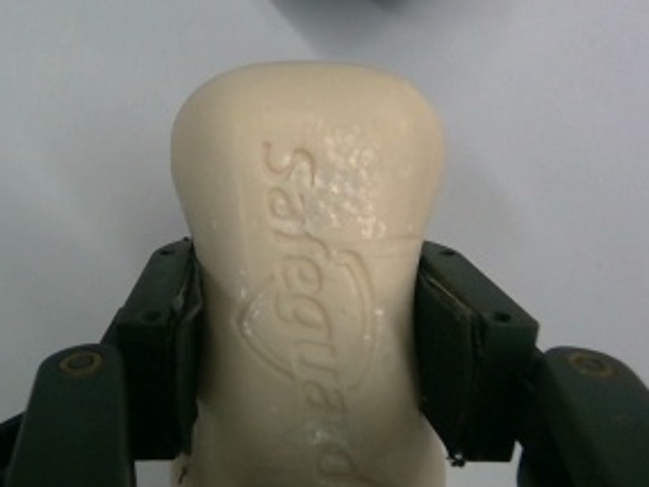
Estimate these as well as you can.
Is it point [48, 162] or the cream soap bar near [308, 285] that's farther from the camera? point [48, 162]
